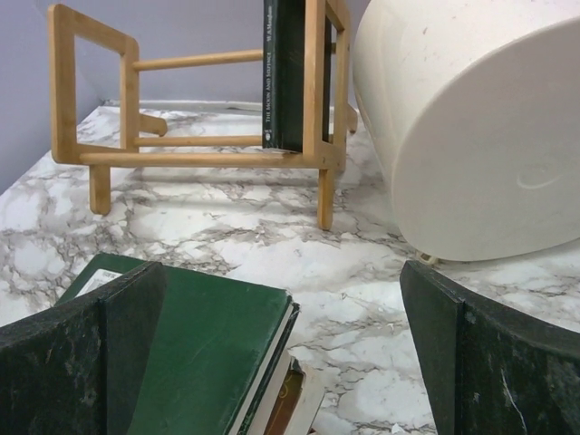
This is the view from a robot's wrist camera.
point (51, 41) distance from viewpoint - 49.3 cm
d(the stacked books at pixel (202, 354), point (145, 222)) - 41.6 cm
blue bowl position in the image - No blue bowl in view
